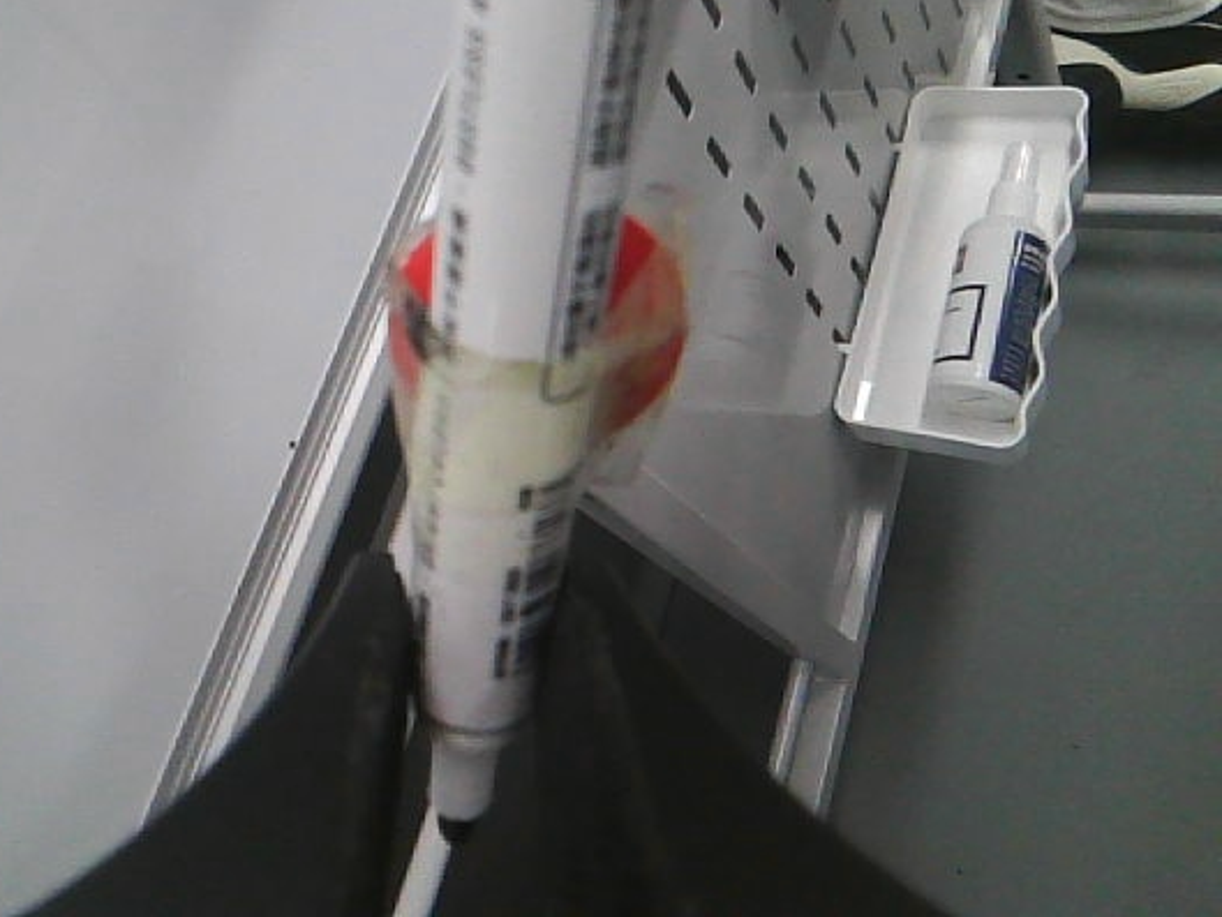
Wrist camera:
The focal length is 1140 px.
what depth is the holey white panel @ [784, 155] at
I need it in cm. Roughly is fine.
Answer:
Roughly 49 cm from the viewpoint.
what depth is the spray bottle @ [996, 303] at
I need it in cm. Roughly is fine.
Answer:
Roughly 53 cm from the viewpoint.
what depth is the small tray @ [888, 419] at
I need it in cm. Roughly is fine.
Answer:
Roughly 55 cm from the viewpoint.
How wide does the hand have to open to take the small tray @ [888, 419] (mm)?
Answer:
It's about 88 mm across.
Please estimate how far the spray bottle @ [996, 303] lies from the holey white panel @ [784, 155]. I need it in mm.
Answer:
Estimated: 133 mm.
